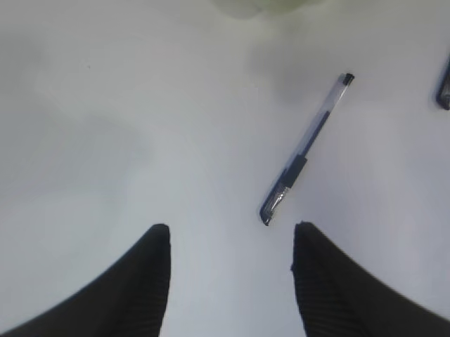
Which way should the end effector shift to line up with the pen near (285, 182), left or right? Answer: right
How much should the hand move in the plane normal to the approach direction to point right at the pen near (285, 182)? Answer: right by 48 millimeters, down by 56 millimeters
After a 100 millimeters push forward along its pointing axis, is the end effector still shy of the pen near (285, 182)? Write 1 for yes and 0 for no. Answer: 1
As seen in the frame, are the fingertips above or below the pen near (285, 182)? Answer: below
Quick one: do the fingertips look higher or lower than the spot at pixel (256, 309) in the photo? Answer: higher
